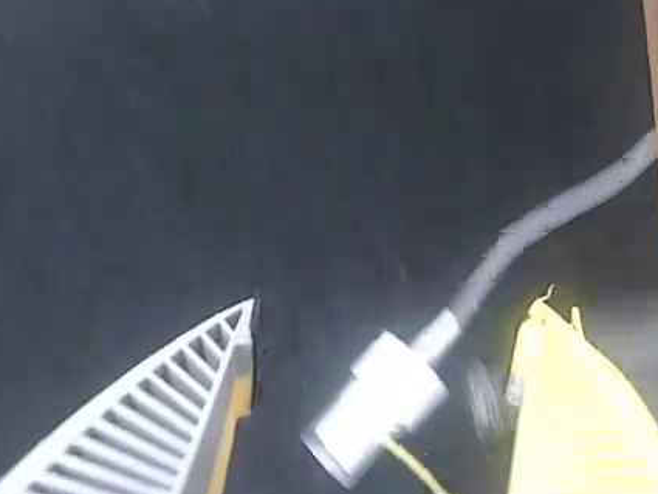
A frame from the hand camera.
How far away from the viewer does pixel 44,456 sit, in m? 0.088 meters or so.
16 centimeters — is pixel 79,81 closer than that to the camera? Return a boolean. false
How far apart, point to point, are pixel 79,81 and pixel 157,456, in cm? About 24.8 centimeters, straight-line.
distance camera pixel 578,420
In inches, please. The camera is 3.9 inches from pixel 578,420.
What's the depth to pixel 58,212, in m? Estimated at 0.278 meters.
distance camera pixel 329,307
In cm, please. It's about 24.5 centimeters away.
